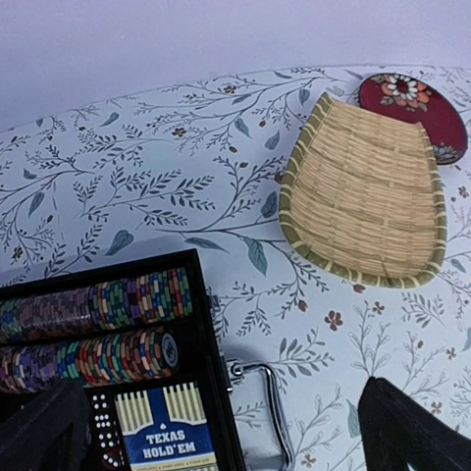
Question: Is the floral cloth near 121,179 on the gripper's right or left side? Answer in a sentence.
Answer: Pretty sure it's left.

Question: Is the woven tray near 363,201 on the gripper's right or left side? Answer in a sentence.
Answer: Pretty sure it's right.

Question: how far in front of the tool tip is the woven tray, along the approach
I need it in mm. Tell me briefly.
Answer: Something like 236 mm.

Question: Please estimate how far the floral cloth near 121,179 lies ahead of the gripper tips along its pointing axis. I need it in mm. Tell me briefly.
Answer: 269 mm or so.

